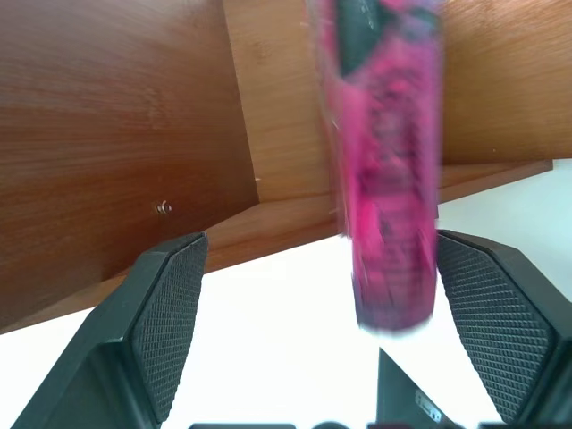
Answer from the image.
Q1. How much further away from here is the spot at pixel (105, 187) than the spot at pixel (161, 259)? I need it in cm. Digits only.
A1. 8

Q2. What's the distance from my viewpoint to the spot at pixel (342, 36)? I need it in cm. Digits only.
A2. 8

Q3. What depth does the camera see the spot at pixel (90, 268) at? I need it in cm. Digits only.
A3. 15

